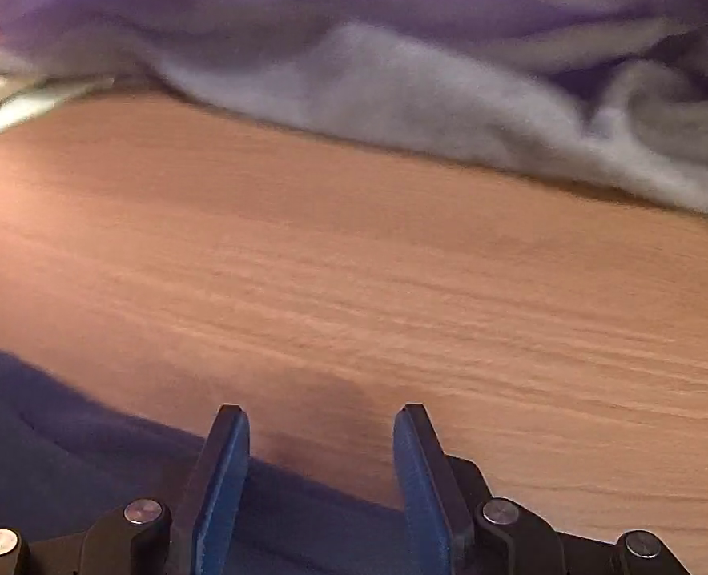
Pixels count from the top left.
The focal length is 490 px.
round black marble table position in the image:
not in the image
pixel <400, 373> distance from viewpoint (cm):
15.6
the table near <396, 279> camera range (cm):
17.4
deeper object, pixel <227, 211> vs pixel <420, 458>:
pixel <227, 211>
